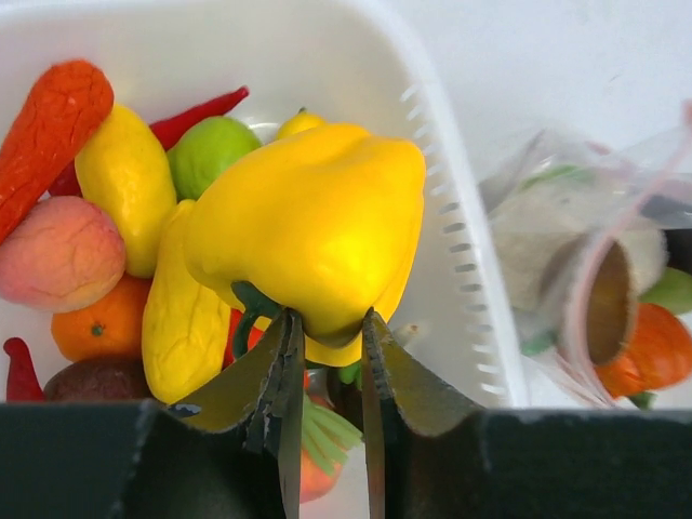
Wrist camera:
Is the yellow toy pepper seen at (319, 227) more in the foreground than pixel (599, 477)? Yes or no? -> No
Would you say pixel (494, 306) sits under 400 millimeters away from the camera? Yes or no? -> Yes
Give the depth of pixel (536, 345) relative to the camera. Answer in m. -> I'd say 0.309 meters.
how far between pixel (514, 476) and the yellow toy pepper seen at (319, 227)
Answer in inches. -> I'd say 4.0 inches.
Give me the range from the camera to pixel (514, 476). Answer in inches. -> 1.3 inches or so.
